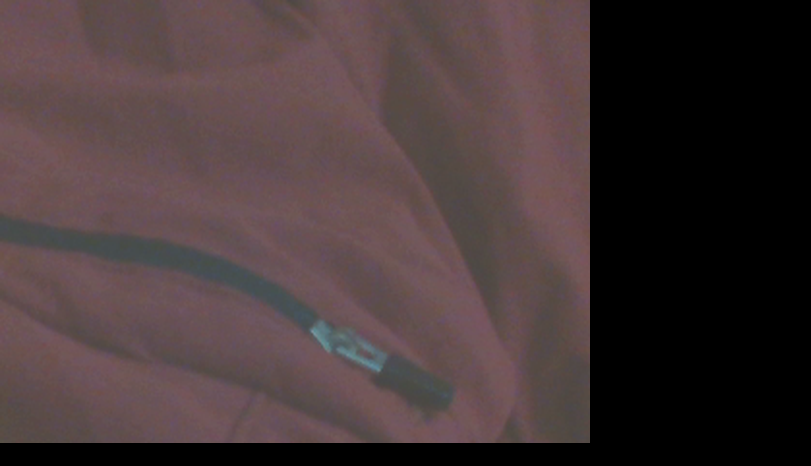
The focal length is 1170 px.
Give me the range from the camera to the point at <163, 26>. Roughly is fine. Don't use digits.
twenty-seven centimetres

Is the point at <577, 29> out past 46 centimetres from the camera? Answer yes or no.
no

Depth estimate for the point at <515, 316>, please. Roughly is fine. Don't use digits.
twenty-eight centimetres

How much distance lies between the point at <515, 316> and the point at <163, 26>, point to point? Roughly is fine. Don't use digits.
eleven centimetres

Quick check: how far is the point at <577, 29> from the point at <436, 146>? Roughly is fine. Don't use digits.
five centimetres

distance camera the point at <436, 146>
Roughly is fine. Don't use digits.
twenty-nine centimetres

